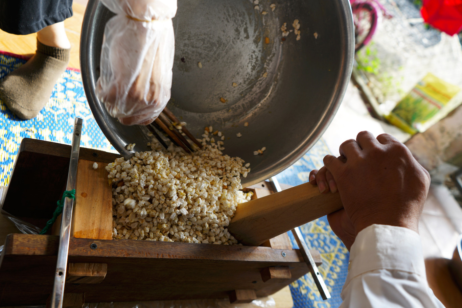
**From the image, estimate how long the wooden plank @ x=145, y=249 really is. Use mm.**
340 millimeters

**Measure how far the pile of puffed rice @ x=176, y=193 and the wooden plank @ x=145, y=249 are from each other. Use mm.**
86 millimeters

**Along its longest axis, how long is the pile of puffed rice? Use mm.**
181 millimeters

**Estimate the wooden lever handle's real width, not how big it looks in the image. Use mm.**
51 millimeters

